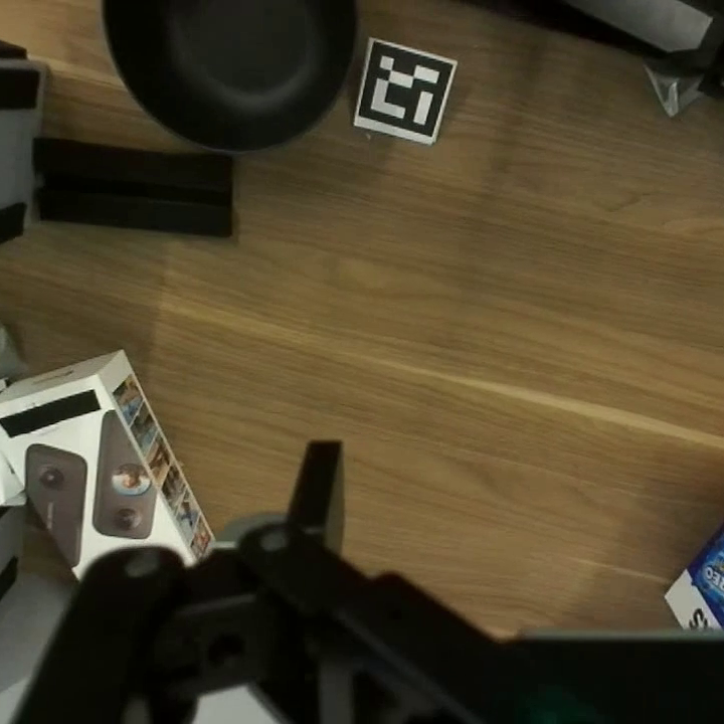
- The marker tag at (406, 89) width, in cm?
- 6.7 centimeters
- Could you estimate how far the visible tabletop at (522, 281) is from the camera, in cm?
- 62.9 centimeters
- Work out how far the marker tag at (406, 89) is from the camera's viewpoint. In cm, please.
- 56.3 centimeters
